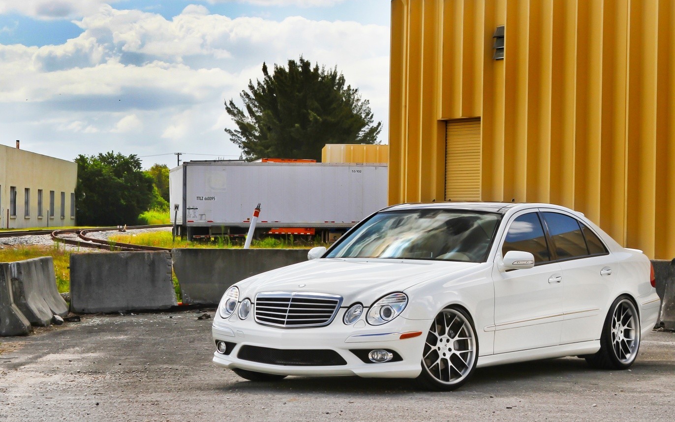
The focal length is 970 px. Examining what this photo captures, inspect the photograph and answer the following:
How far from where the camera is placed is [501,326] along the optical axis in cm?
753

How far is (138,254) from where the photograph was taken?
1400 centimetres

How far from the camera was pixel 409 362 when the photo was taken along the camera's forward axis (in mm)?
6855

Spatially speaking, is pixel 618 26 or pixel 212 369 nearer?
pixel 212 369

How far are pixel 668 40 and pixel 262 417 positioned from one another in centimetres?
1420

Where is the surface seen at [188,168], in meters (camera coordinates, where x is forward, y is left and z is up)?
(36.94, 5.64, 1.59)

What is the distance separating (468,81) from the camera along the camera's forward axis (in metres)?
21.3

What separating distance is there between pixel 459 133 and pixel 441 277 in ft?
49.2

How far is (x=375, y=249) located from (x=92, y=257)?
21.8 ft

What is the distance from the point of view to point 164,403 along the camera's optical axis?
667cm

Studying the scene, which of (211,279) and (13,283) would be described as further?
(211,279)

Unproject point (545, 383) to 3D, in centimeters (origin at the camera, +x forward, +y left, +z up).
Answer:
(773, -166, -138)

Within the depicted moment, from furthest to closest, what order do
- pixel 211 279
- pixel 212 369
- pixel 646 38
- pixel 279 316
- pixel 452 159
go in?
pixel 452 159, pixel 646 38, pixel 211 279, pixel 212 369, pixel 279 316

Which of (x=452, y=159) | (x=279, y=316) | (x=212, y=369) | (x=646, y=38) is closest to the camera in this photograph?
(x=279, y=316)

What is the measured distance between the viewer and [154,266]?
1397 cm

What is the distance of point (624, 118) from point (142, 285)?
9.84 m

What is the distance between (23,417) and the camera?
6200 mm

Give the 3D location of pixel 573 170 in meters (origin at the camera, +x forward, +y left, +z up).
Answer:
(19.20, -4.67, 0.79)

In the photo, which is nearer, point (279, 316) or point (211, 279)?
point (279, 316)

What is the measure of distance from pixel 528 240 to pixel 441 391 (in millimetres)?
1725

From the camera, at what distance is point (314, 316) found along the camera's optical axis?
22.8 feet

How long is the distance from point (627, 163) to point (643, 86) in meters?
1.46

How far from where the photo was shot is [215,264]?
14.4 m
